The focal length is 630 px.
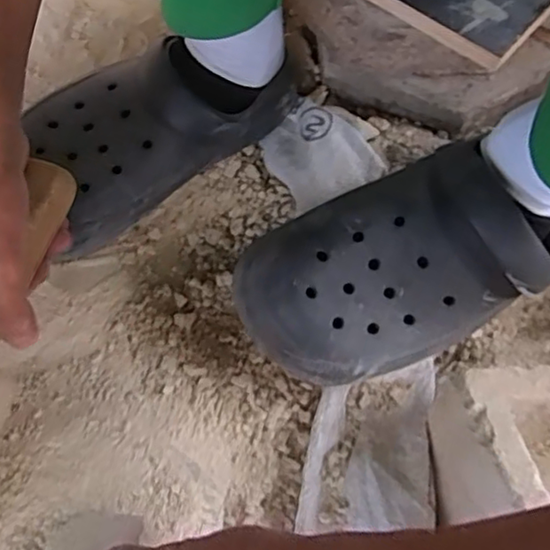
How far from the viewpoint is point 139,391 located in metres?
0.42

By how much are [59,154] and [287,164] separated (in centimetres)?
18.7

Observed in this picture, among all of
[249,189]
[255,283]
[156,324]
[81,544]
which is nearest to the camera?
[81,544]

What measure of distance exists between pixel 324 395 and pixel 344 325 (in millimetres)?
74

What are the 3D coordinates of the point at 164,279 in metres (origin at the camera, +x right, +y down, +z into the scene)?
(-0.084, 0.003, 0.473)

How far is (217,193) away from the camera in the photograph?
1.699 feet

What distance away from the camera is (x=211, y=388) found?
0.45 metres

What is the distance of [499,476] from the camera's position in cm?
37.7

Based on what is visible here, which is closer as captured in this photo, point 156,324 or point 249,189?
point 156,324

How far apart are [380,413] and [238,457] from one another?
99 millimetres

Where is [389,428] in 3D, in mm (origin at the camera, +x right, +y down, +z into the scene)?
(71, 97, 452)

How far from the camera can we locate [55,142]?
1.339ft

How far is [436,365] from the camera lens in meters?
0.48

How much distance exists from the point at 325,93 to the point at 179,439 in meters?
0.30

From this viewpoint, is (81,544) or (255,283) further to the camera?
(255,283)

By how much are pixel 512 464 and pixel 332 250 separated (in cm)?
14.6

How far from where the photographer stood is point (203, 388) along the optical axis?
1.463 ft

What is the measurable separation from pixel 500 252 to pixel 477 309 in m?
0.05

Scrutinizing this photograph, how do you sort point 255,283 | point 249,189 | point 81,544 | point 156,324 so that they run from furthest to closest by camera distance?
point 249,189 > point 156,324 > point 255,283 > point 81,544

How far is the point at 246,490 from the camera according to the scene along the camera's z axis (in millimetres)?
444

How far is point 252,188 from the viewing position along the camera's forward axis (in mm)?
518

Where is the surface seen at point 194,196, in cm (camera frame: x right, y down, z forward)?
(-6.7, -6.5, 51.2)
